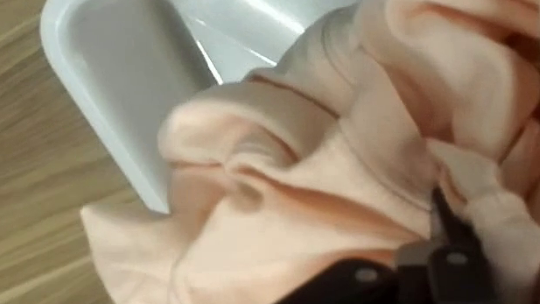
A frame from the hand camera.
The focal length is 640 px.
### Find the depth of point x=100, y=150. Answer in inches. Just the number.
20.0

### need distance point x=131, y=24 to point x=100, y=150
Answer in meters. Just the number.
0.125

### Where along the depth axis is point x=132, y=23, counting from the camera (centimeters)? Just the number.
42.2

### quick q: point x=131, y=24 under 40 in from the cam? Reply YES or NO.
YES

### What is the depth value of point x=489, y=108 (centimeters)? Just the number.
15.1

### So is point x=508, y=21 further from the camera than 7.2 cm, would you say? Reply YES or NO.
YES

